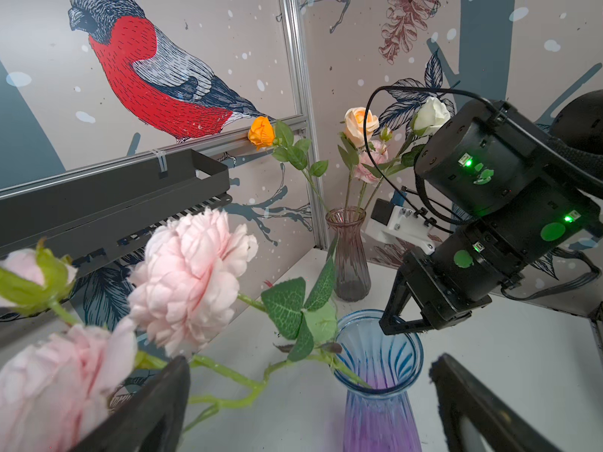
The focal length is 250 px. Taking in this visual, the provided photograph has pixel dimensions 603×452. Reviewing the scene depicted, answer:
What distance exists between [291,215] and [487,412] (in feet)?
2.57

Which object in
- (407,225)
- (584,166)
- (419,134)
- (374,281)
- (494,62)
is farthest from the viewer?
(374,281)

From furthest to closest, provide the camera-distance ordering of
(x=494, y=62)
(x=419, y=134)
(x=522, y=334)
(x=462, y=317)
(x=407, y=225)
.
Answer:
(x=522, y=334), (x=494, y=62), (x=419, y=134), (x=407, y=225), (x=462, y=317)

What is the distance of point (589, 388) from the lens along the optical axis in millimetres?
405

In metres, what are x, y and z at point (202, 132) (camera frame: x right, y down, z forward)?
(-0.220, -0.197, 0.573)

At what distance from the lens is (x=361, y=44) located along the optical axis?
60.2cm

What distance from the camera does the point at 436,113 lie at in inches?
15.44

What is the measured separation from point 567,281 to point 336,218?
53.4cm

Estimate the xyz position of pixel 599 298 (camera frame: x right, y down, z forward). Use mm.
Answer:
(647, 147, 533)

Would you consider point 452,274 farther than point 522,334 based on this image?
No

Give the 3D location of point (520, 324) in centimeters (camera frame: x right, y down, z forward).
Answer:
(46.2, 19.3, 52.4)

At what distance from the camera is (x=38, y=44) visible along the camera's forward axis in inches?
14.60

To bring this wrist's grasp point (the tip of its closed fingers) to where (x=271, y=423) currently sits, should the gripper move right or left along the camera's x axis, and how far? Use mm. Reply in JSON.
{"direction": "left", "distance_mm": 54}

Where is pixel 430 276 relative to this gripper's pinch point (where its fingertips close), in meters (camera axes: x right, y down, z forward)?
(0.115, -0.006, 0.133)

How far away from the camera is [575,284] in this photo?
54.6 cm

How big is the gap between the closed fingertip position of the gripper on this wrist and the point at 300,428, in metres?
0.43

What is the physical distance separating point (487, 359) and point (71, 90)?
32.83 inches

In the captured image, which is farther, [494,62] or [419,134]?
[494,62]

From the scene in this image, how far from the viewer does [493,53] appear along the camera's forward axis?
1.515ft

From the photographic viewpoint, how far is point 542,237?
182 millimetres

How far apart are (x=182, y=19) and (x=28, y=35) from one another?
24.5 centimetres

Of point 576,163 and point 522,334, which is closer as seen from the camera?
point 576,163

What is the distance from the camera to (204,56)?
54.8cm

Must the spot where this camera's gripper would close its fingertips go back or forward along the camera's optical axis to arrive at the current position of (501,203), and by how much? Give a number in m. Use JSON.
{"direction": "forward", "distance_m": 0.083}

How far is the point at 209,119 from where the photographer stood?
1.909 ft

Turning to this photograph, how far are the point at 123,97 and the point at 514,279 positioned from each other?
60.6 cm

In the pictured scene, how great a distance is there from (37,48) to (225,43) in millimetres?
330
